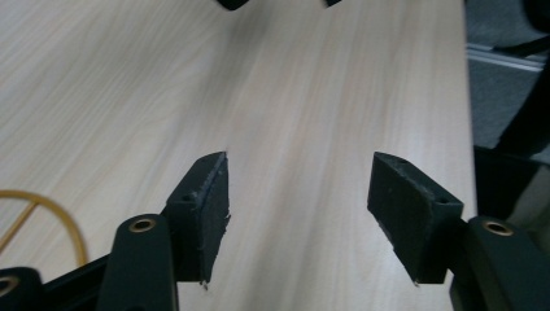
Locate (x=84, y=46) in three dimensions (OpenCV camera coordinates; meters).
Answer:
(-0.188, -0.109, 0.276)

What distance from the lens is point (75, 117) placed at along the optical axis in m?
0.233

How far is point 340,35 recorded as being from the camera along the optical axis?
11.03 inches

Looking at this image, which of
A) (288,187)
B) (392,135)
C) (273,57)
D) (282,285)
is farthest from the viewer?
(273,57)

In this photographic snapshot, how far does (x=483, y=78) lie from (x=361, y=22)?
3.803 ft

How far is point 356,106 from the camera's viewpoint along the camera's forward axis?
0.776 feet

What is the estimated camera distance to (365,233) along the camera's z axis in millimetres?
185

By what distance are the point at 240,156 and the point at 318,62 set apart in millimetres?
119

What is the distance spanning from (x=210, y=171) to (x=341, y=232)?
125 mm

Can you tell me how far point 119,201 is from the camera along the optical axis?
19.7 centimetres

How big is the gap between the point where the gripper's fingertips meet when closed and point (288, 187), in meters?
0.090

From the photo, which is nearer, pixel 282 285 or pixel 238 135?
pixel 282 285

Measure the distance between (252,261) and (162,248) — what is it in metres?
0.125

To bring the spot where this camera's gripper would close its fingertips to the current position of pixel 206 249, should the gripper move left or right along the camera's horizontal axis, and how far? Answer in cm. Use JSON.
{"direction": "left", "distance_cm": 2.9}

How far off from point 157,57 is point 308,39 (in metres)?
0.146

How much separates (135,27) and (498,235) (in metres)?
0.333

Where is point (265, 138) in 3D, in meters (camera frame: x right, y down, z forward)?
(-0.008, -0.014, 0.222)

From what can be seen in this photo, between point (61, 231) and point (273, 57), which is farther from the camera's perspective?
point (273, 57)

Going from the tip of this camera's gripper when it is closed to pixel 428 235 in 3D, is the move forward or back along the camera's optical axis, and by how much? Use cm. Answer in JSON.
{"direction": "back", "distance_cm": 4.1}

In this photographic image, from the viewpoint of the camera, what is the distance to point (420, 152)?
21.5cm

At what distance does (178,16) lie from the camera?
0.298 metres

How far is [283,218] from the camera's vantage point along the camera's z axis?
0.191 m

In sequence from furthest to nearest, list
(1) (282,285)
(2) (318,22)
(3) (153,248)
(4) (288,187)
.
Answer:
1. (2) (318,22)
2. (4) (288,187)
3. (1) (282,285)
4. (3) (153,248)

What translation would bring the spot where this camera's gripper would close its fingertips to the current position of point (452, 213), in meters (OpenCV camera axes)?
(0.035, 0.007, -0.043)

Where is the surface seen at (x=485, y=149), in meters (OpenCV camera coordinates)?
(0.330, -0.010, 0.438)

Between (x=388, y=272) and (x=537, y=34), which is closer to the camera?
(x=388, y=272)

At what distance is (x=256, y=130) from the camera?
225mm
